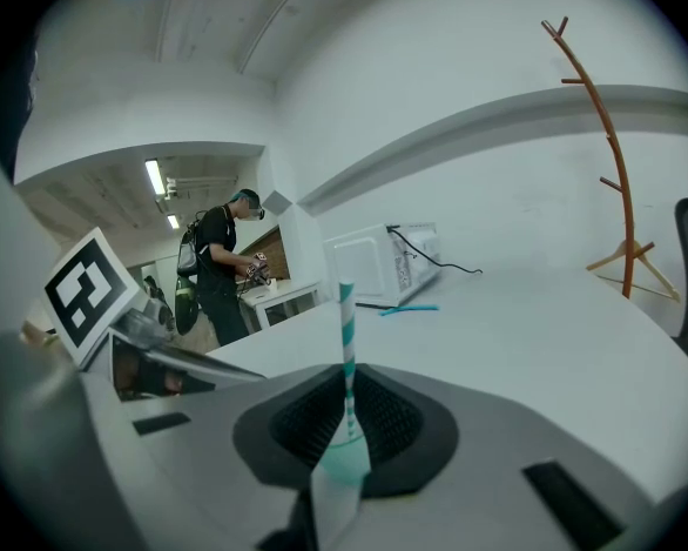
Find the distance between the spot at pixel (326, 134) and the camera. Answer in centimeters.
106.8 cm from the camera.
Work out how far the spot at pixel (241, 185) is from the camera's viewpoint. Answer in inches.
That's 105.7 in.
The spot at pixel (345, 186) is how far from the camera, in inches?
Depth: 49.7 in.
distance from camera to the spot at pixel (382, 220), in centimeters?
Roughly 111.0 cm.
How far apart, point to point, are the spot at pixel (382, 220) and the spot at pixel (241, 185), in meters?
Around 2.871 m, point to point.
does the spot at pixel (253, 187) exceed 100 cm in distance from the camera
Yes.
